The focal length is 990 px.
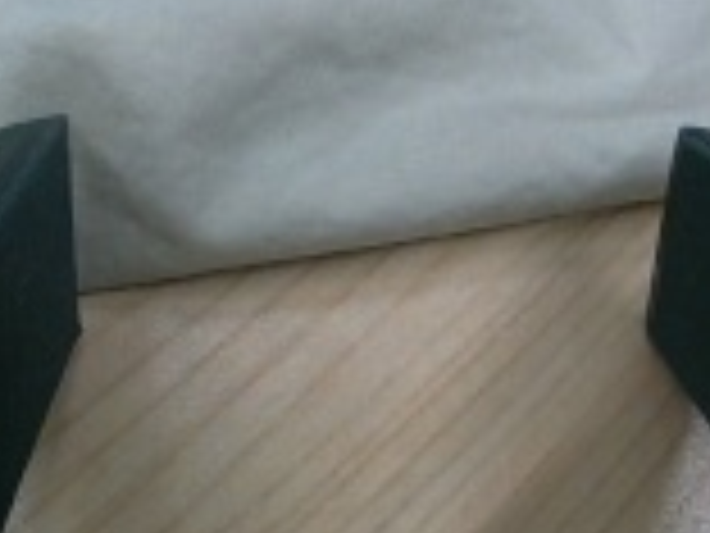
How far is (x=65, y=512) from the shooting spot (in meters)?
0.097

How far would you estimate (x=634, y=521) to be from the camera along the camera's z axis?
0.334 ft

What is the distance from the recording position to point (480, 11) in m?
0.098

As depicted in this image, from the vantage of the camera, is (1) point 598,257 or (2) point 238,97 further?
(1) point 598,257

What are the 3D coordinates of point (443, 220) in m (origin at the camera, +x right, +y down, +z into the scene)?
(0.009, -0.005, 0.103)

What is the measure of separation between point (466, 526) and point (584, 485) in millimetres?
13

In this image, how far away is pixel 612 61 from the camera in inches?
3.94

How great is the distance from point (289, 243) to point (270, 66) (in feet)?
0.061

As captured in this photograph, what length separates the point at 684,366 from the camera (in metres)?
0.103

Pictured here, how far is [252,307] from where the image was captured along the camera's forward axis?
0.107m

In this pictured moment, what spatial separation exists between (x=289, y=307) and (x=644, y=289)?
3.9 cm

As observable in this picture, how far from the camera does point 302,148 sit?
9.3 cm

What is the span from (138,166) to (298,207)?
15mm

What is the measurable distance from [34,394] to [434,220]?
44 mm

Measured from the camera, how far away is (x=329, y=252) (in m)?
0.110

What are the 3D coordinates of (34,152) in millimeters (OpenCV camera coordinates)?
(-26, -9, 78)

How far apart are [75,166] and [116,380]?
0.083ft

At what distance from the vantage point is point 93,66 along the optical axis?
8.7cm

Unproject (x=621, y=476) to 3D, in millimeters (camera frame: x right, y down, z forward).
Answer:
(26, 21, 103)
